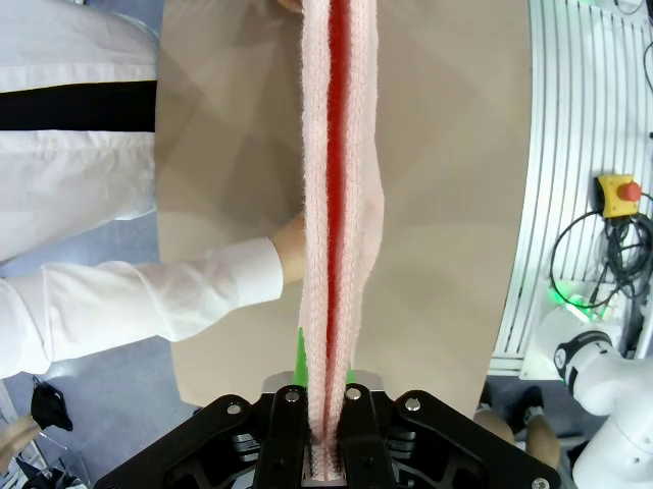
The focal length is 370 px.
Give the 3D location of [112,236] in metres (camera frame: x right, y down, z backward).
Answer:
(-1.050, -0.067, -1.625)

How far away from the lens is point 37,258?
174.3 centimetres

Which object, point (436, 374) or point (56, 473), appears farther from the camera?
point (56, 473)

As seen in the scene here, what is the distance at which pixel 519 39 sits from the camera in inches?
17.24

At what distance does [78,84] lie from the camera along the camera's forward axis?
1.209 feet

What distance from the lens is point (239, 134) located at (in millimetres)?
541

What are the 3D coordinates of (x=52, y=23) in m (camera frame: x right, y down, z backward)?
(-0.341, -0.284, -0.304)

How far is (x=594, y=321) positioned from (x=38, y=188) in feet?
3.102

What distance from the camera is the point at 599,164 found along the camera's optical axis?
0.584 meters

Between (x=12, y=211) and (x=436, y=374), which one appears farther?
(x=436, y=374)

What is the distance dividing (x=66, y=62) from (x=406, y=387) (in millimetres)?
728

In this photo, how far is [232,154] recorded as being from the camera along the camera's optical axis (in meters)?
0.550

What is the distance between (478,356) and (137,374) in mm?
1900

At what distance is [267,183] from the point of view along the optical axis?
0.555 meters

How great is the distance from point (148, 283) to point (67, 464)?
3299 millimetres

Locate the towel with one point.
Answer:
[332, 234]

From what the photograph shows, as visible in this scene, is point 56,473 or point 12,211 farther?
point 56,473

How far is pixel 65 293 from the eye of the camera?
0.340 meters
